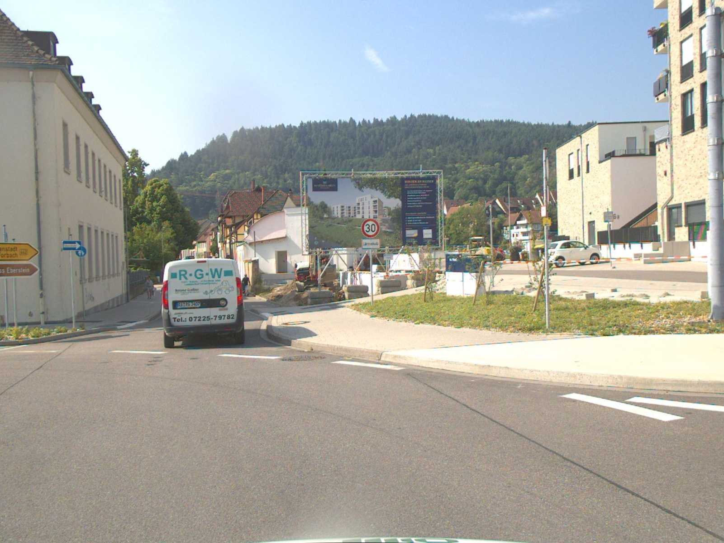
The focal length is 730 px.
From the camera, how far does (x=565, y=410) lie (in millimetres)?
7627

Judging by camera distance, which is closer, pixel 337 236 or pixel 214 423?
pixel 214 423

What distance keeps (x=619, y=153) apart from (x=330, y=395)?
59641 mm

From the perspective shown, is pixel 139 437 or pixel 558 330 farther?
pixel 558 330

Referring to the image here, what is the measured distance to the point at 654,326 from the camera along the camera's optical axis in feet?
42.2

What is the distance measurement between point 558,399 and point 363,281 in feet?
103

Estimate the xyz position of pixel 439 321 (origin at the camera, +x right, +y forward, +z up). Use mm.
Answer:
(1649, 15620, -1006)

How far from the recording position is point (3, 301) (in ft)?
83.4

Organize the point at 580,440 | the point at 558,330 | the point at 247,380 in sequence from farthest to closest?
1. the point at 558,330
2. the point at 247,380
3. the point at 580,440

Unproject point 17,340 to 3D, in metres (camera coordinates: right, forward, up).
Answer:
(-8.72, 18.53, -1.67)

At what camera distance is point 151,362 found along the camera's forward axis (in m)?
12.8

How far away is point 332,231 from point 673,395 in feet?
83.8

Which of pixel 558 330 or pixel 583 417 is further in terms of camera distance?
pixel 558 330

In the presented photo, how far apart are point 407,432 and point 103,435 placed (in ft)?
9.09

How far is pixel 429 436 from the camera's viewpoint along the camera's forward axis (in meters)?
6.72

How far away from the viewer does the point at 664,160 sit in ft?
159

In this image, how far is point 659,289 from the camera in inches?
744

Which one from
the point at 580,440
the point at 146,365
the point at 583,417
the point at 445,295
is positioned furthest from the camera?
the point at 445,295

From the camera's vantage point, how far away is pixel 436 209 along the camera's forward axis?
111 ft

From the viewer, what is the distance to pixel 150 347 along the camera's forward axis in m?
15.7

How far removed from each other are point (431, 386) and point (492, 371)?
1293mm

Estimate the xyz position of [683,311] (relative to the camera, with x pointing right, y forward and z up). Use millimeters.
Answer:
(6289, 14322, -755)

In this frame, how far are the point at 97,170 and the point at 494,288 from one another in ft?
73.6
